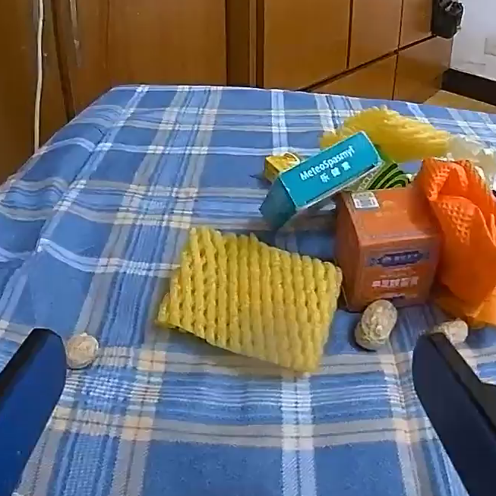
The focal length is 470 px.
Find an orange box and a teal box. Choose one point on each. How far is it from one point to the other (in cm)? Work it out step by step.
Orange box: at (388, 236), depth: about 21.1 cm
Teal box: at (342, 165), depth: about 21.5 cm
Difference in the image plane: about 4.0 cm
Depth difference = 21.5 - 21.1 = 0.4 cm
Total distance = sqrt(difference in the image plane^2 + depth difference^2) = sqrt(4.0^2 + 0.4^2) = 4.0 cm
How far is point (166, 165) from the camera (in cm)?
36.7
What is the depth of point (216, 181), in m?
0.348
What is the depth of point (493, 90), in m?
2.050
